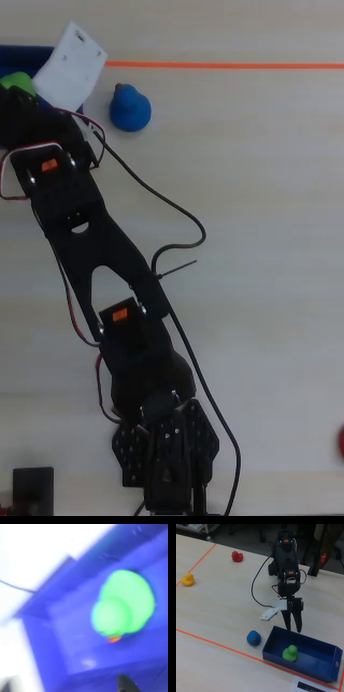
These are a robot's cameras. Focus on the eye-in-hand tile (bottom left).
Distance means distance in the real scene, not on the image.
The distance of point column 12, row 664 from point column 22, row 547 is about 241 millimeters.
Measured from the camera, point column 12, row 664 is 369 millimeters away.
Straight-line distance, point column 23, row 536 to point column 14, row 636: 197 millimeters.
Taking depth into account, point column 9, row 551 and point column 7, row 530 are 42 millimeters apart.
